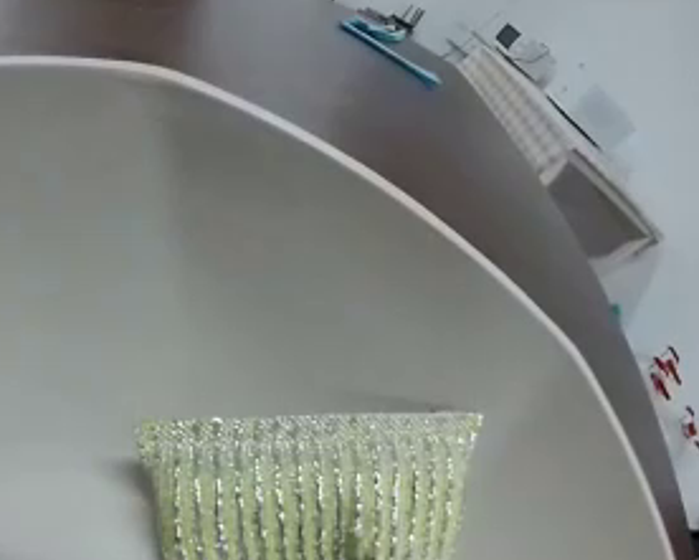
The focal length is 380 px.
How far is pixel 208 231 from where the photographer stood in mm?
94

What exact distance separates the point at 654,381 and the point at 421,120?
5.506ft

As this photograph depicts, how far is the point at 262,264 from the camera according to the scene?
0.097m

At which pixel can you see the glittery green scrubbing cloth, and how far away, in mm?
[310,497], 98 mm

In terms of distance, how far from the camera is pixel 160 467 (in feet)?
0.311

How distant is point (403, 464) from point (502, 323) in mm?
50

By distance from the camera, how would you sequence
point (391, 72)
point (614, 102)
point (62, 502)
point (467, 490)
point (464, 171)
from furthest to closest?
point (614, 102) → point (391, 72) → point (464, 171) → point (467, 490) → point (62, 502)

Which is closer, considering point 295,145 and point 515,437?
point 295,145

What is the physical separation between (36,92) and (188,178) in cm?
3.8

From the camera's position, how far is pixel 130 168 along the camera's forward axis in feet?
0.274

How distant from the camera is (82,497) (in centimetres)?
8.3

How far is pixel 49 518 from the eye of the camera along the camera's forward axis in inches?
2.95

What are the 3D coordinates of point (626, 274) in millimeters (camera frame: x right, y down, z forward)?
(1672, -123, 2178)

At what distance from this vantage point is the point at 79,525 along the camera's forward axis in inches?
3.07

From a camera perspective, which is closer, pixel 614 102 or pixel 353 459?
pixel 353 459

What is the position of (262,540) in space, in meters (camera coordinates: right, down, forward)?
(-0.025, 0.075, 0.093)

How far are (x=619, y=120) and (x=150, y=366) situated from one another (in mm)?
2897

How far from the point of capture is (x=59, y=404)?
8.9cm
